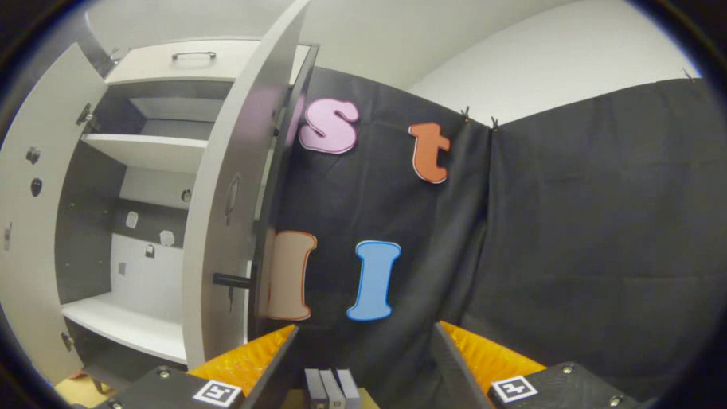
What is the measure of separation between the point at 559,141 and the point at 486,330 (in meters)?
0.765

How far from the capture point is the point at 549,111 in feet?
2.219

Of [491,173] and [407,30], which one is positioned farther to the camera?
[407,30]

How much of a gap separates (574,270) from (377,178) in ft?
2.301

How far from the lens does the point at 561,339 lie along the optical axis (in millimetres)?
446

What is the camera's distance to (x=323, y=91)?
2.759 feet

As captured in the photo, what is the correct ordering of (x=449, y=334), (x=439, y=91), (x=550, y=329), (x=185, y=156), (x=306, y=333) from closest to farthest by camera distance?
1. (x=449, y=334)
2. (x=185, y=156)
3. (x=550, y=329)
4. (x=306, y=333)
5. (x=439, y=91)

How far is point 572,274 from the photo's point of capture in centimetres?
50.1

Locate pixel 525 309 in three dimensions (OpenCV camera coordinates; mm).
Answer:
(500, 353, 599)

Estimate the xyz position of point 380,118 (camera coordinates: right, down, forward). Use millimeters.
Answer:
(61, -362, 887)

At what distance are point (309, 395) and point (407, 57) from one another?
1.965 m

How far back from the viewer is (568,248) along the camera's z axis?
21.32 inches

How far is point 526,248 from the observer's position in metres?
0.677

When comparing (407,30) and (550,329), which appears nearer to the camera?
(550,329)

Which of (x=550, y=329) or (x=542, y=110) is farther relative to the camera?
(x=542, y=110)

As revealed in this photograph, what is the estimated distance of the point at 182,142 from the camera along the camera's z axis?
347 mm

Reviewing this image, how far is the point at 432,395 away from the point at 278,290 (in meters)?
0.813

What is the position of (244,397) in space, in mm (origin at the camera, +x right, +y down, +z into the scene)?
(-45, 80, 60)

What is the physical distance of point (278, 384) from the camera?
86 millimetres

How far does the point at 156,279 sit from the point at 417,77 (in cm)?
198.7

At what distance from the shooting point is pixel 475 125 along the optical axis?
0.994 metres

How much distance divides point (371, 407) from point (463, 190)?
1.009m

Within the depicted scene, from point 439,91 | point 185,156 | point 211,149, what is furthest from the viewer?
point 439,91
